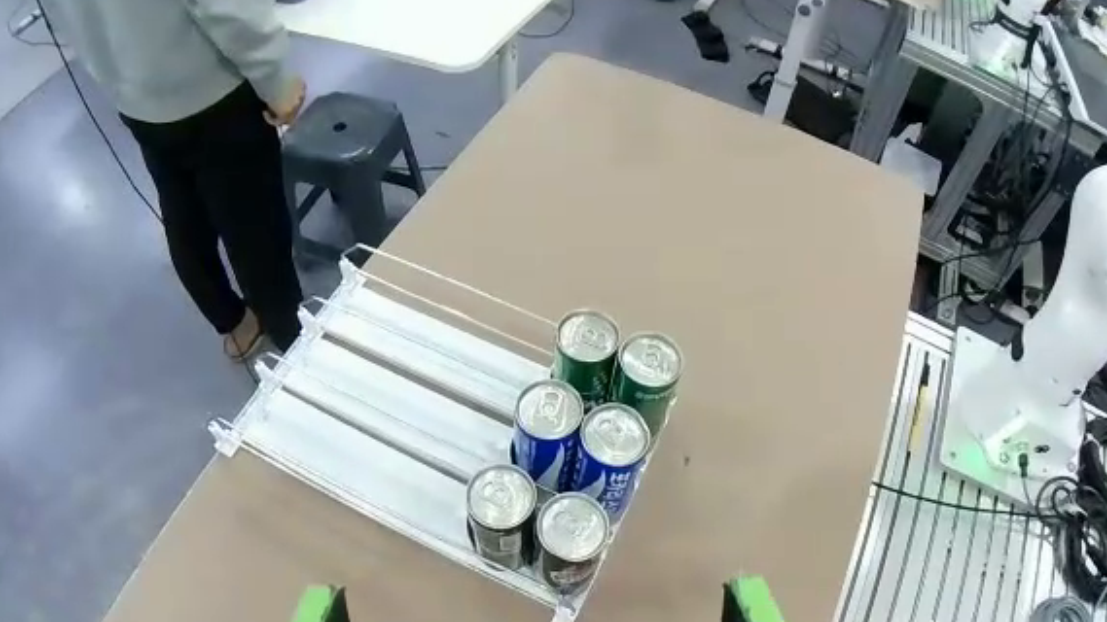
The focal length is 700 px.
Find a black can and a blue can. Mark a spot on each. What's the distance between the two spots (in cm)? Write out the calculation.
Black can: pixel (502, 496), depth ≈ 50.3 cm
Blue can: pixel (549, 405), depth ≈ 52.4 cm
Gap across the image ≈ 7.4 cm
Depth gap = 52.4 - 50.3 = 2.1 cm
Straight-line distance = √(gap across the image² + depth gap²) = √(7.4² + 2.1²) = 7.7 cm
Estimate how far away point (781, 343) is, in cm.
73.5
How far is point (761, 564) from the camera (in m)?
0.606
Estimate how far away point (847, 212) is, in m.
0.851
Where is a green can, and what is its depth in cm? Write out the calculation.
Location: (588, 337)
Edge pixels: (554, 352), (613, 364)
Size in pixels = √((613 - 554)² + (364 - 352)²) = 60 px
Actual size ≈ 4.8 cm
Distance from the camera = focal length · actual size / size in pixels = 700 · 4.8 / 60 = 56.0 cm
